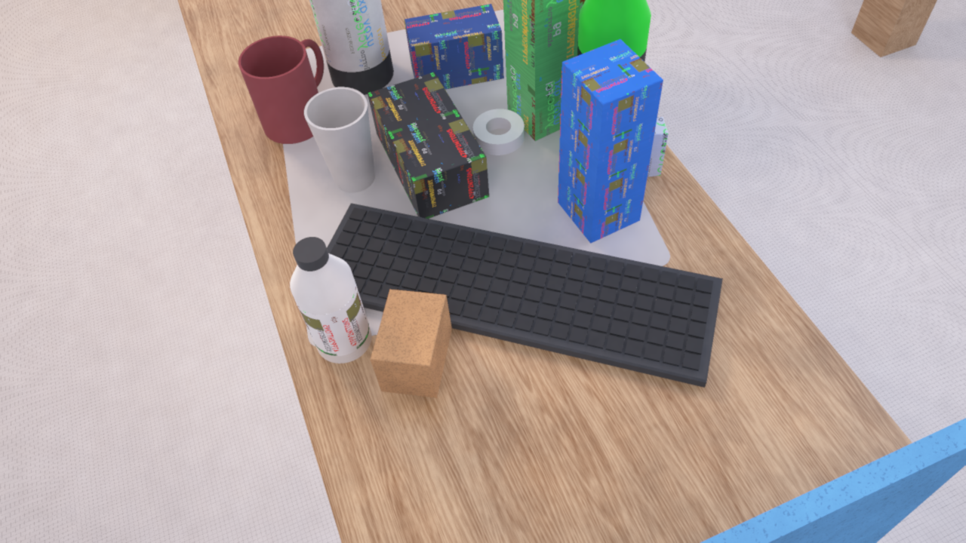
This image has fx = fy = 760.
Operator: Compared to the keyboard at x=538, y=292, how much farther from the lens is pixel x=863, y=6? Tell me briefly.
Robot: Around 142.3 cm deeper.
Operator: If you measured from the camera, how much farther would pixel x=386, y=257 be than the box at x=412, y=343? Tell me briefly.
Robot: by 12.6 cm
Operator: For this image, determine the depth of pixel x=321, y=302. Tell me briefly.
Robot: Estimated at 70.8 cm.
